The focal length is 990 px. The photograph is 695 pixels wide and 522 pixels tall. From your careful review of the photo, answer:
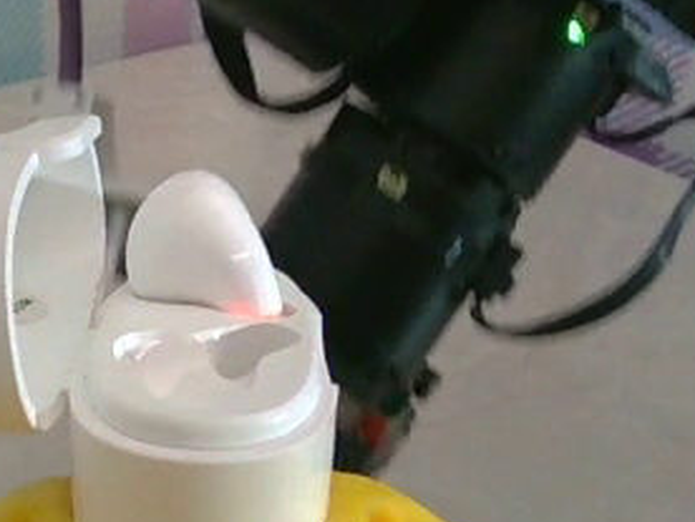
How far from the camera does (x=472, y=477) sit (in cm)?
46.8

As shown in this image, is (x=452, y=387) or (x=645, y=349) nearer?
(x=452, y=387)

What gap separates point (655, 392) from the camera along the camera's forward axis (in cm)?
55.2

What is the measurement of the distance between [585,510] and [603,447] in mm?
49

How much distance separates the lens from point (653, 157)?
894 mm

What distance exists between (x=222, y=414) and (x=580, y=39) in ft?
0.652

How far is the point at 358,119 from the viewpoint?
0.861ft

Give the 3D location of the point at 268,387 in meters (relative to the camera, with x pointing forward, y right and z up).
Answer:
(0.075, -0.006, -0.009)

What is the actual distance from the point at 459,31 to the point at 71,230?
0.550 ft

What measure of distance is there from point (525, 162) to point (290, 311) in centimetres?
17.1

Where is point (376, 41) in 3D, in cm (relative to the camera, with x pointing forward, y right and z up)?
(23.3, 0.7, 5.2)

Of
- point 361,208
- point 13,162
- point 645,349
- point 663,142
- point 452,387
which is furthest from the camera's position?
point 663,142

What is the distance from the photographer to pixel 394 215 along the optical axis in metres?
0.250

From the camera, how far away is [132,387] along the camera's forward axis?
0.072m

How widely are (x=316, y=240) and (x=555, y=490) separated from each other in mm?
261

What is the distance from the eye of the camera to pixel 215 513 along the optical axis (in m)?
0.070

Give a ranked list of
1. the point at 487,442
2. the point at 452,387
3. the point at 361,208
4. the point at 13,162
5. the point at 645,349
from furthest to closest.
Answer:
the point at 645,349
the point at 452,387
the point at 487,442
the point at 361,208
the point at 13,162

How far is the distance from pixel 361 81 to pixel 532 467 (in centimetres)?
27.6

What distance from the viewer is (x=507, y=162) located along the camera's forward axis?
0.249m

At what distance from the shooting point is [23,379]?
0.080 metres

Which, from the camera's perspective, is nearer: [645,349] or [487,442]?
[487,442]

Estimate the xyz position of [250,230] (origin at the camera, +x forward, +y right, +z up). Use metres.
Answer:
(0.090, -0.009, 0.003)
